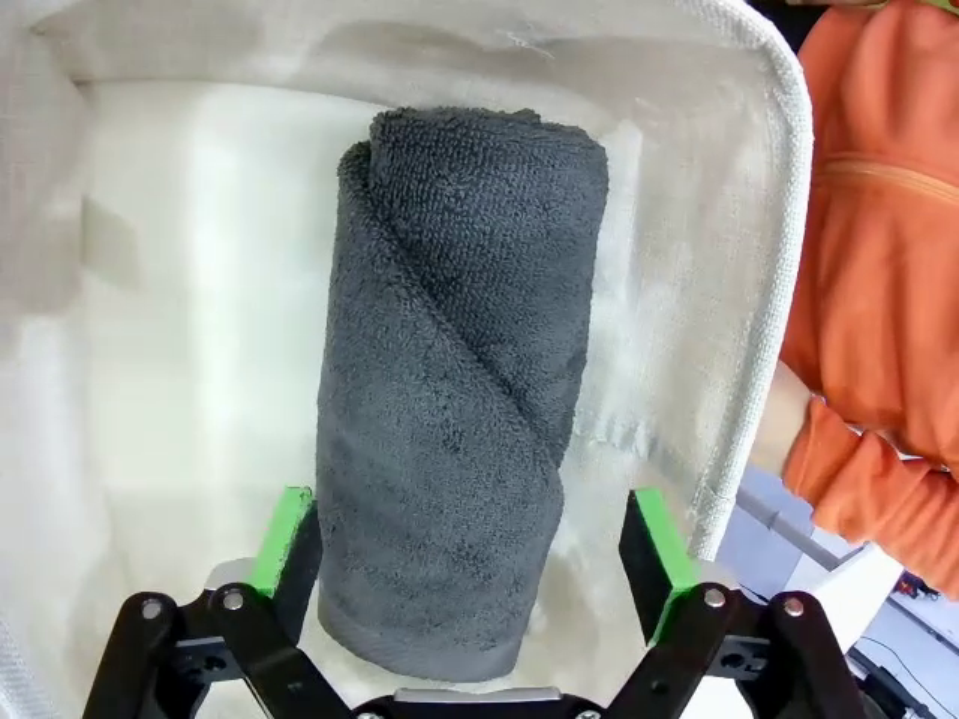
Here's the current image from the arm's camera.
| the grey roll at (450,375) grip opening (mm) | 81 |
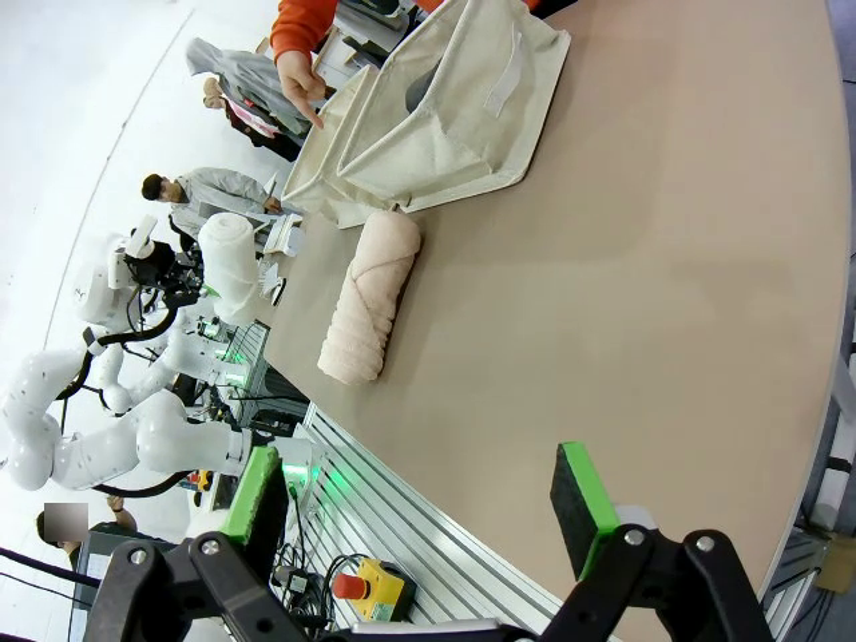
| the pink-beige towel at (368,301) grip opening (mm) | 74 |
